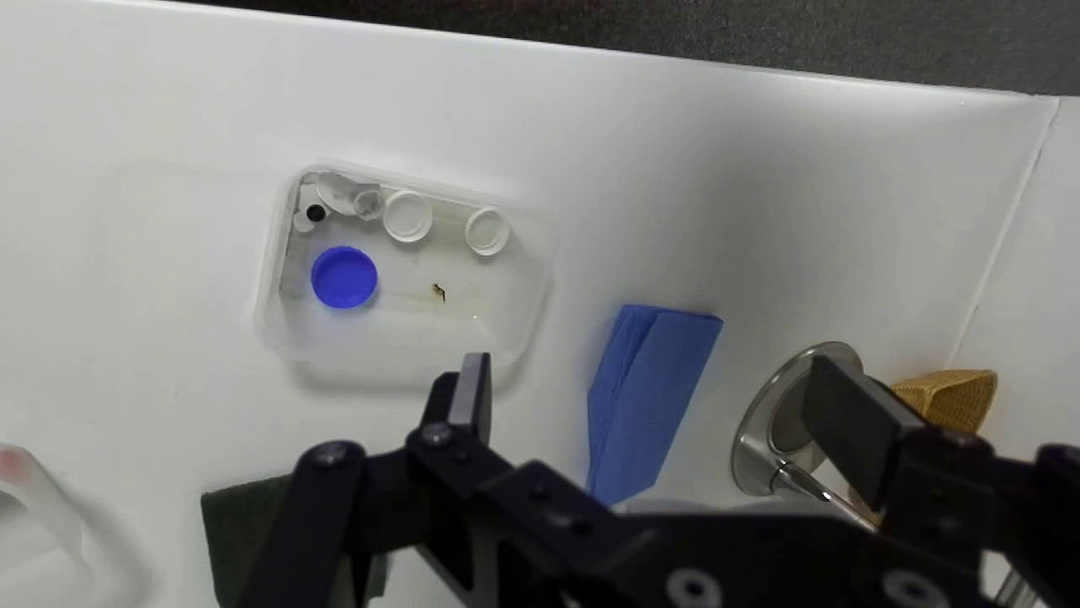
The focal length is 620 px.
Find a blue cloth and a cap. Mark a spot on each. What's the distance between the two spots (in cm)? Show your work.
Blue cloth: at (661, 340), depth ≈ 53.0 cm
Cap: at (342, 268), depth ≈ 38.5 cm
Difference in the image plane ≈ 23.3 cm
Depth difference = 53.0 - 38.5 = 14.5 cm
Straight-line distance = sqrt(difference in the image plane^2 + depth difference^2) = sqrt(23.3^2 + 14.5^2) = 27.4 cm
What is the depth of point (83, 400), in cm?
35.2
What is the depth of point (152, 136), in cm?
31.9
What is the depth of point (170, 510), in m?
0.401
